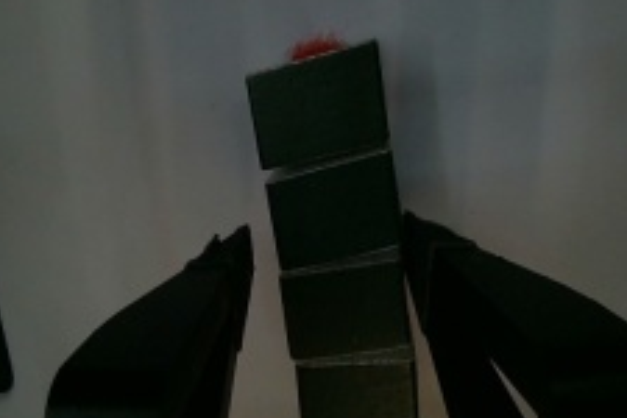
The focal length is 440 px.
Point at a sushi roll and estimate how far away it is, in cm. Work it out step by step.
Pixel: (327, 143)
Endpoints: (254, 124), (384, 93)
Apparent size = sqrt((384 - 254)^2 + (124 - 93)^2) = 134 px
Real size ≈ 3.6 cm
Depth = focal length * real size / apparent size = 440 * 3.6 / 134 = 11.8 cm
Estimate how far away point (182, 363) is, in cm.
8.0
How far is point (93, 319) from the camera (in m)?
0.171
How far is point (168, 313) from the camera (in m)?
0.091
